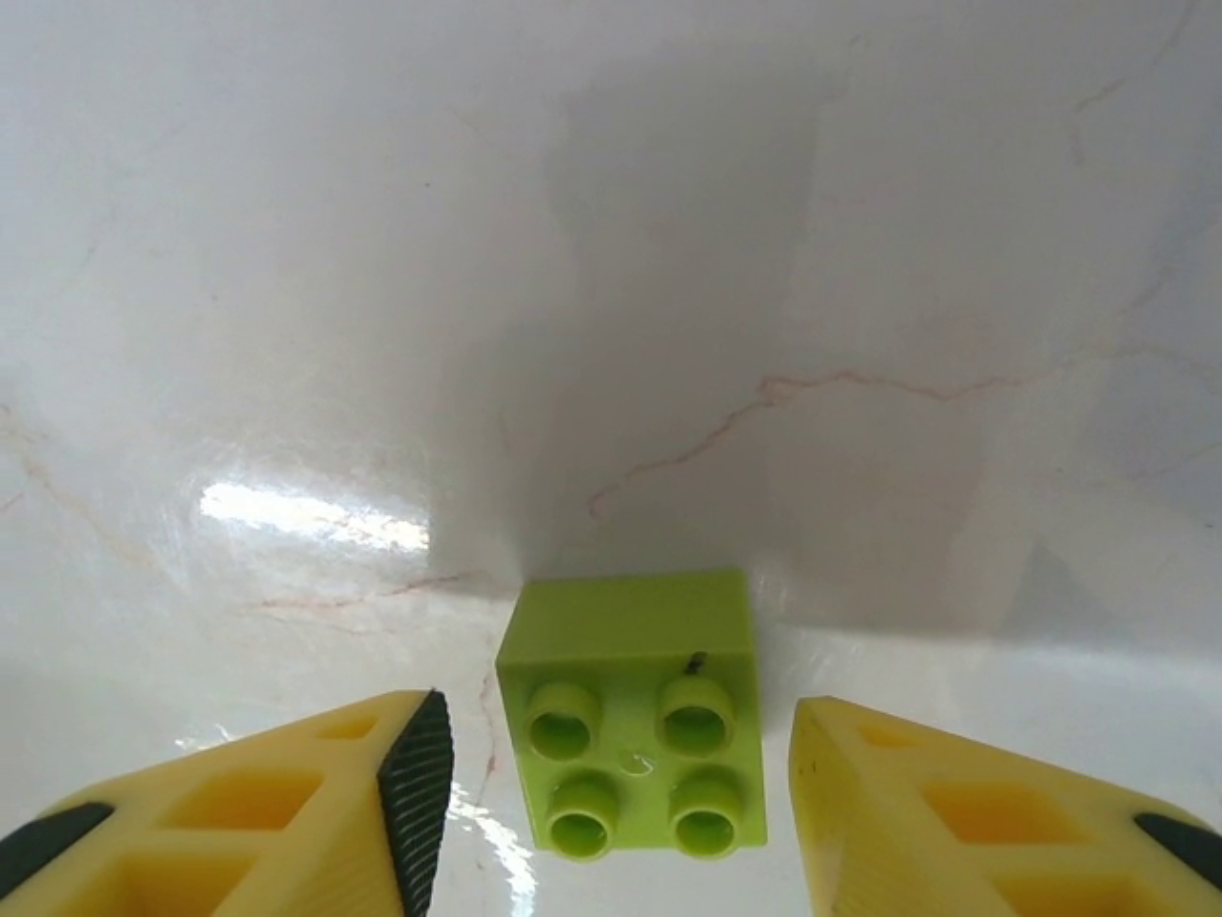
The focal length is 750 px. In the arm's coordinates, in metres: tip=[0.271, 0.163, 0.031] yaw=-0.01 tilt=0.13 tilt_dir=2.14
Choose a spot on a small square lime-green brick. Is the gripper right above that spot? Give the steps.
Small square lime-green brick: at (634, 709)
Where the gripper would land: (618, 726)
Gap right in the image: about 0.002 m
Gap up in the image: about 0.005 m
Image right, in the arm's axes = (cos(yaw), sin(yaw)) = (cos(-0.01), sin(-0.01)) = (1.000, -0.010)
Image up, in the arm's axes = (-sin(yaw), cos(yaw)) = (0.010, 1.000)
Move = gap right * image right + gap up * image up = 0.002 * (1.000, -0.010) + 0.005 * (0.010, 1.000) = (0.002, 0.005) m
Goal = tip + move = (0.271, 0.163) + (0.002, 0.005) = (0.273, 0.168) m
Distance to move = sqrt(0.002^2 + 0.005^2) = 0.005 m
Lined up (within 0.02 m)? 0.005 < 0.02, so yes
